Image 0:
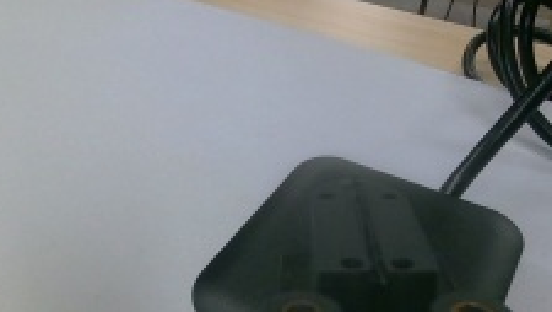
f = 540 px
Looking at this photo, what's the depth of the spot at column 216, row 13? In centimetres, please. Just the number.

35.0

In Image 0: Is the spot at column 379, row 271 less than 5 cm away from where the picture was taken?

No

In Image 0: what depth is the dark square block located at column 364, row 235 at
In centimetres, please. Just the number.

8.8

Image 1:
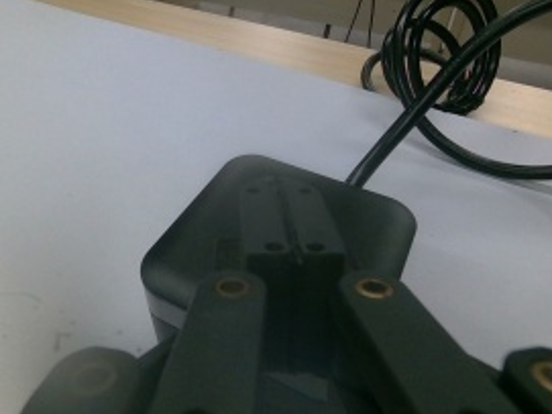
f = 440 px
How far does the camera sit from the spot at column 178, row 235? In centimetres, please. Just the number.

11.5

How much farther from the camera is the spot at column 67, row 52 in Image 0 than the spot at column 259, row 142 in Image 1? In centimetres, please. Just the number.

7.9

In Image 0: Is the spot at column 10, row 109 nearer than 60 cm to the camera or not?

Yes

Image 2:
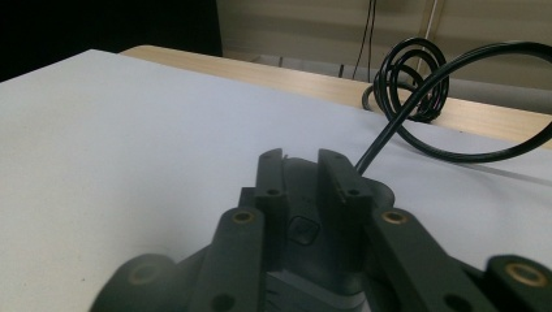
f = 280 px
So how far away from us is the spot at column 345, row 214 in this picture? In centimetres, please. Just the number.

7.5

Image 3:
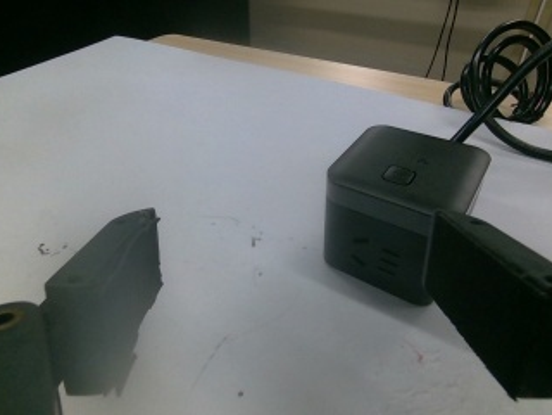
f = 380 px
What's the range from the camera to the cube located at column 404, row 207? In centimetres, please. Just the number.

15.3

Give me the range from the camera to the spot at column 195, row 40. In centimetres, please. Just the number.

59.5

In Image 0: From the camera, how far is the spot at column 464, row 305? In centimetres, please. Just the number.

6.8

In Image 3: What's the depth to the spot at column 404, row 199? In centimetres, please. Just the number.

15.3

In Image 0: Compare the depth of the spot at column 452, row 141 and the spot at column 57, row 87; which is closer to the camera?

spot at column 452, row 141

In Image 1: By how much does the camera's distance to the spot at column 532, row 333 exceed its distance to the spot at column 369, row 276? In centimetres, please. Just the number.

9.4

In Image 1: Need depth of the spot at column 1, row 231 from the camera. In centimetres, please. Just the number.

18.5

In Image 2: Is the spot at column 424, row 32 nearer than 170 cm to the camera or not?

Yes

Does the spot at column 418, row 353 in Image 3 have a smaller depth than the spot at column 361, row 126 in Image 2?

Yes

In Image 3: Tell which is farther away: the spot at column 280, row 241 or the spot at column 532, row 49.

spot at column 532, row 49

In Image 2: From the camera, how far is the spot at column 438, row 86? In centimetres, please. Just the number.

28.4

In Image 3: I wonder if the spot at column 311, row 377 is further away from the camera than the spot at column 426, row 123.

No

